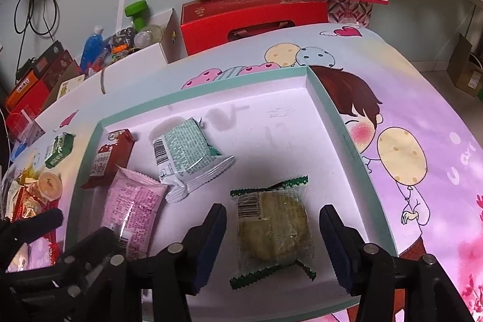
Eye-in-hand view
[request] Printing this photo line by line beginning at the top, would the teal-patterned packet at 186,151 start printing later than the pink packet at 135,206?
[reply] no
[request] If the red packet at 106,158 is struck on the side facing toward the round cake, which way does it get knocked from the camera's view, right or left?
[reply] left
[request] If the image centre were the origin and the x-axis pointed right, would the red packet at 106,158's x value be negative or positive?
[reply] negative
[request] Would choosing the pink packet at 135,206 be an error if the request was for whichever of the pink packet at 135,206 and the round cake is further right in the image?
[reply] yes
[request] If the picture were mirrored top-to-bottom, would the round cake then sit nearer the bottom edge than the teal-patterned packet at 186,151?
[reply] no
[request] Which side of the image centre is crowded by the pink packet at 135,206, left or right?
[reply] left
